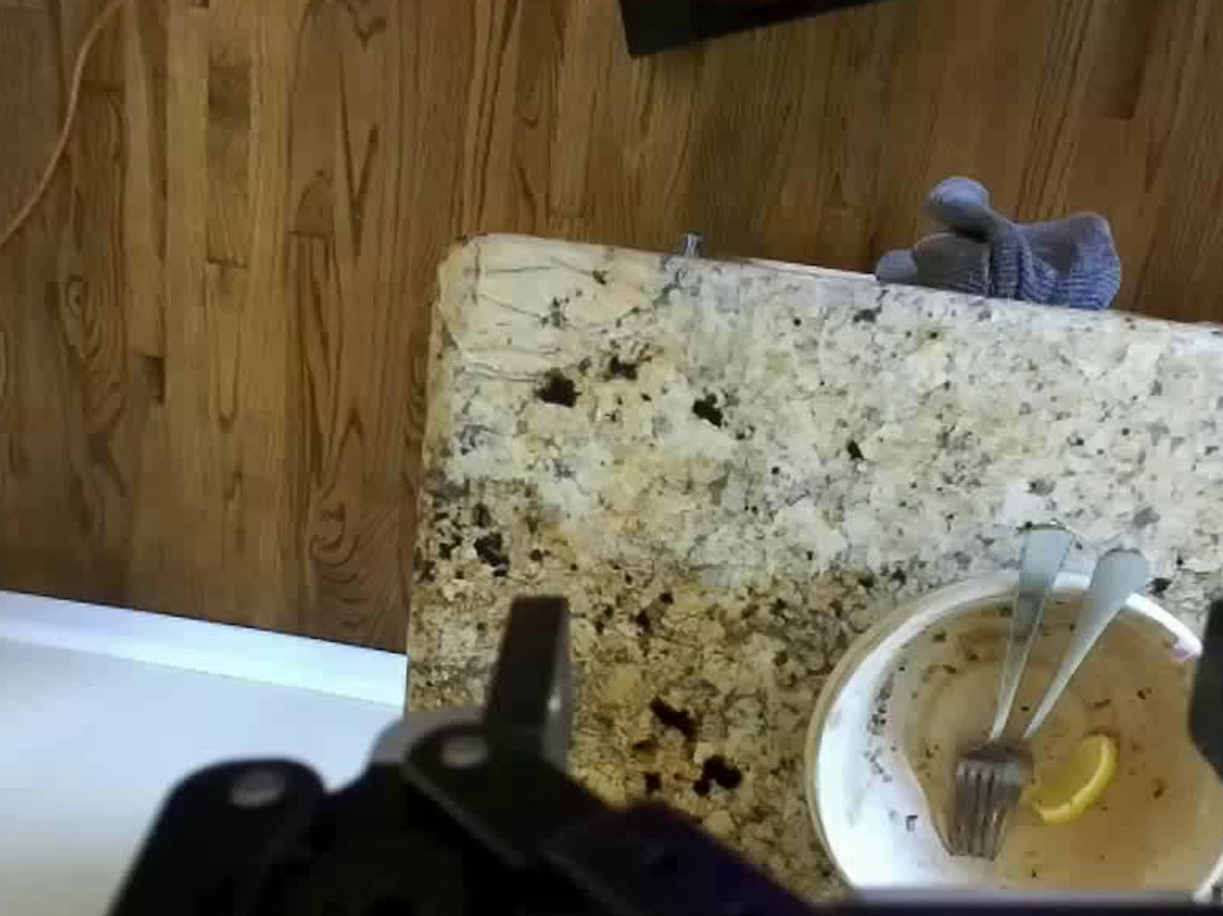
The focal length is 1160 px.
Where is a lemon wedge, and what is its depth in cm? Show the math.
Pixel: (1068, 787)
Opposite edges: (1039, 814), (1112, 740)
Span in the image = √((1112 - 1039)² + (814 - 740)²) = 104 px
Physical span ≈ 5.6 cm
Distance = focal length · physical span / span in the image = 1160 · 5.6 / 104 = 62.5 cm
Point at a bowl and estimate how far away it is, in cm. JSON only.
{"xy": [907, 700], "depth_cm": 61.2}
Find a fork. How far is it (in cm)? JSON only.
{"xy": [991, 771], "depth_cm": 61.2}
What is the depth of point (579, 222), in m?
1.489
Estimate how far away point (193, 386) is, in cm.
162.0
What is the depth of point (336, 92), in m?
1.487
